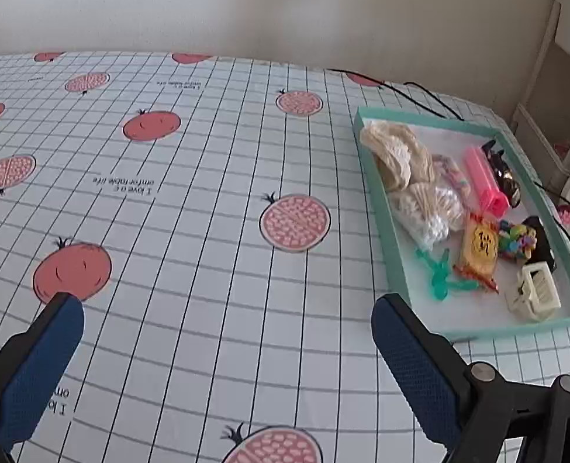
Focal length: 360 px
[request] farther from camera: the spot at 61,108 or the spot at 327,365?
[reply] The spot at 61,108 is further.
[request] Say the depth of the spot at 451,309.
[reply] About 0.287 metres from the camera.
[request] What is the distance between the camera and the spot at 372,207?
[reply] Approximately 0.356 metres.
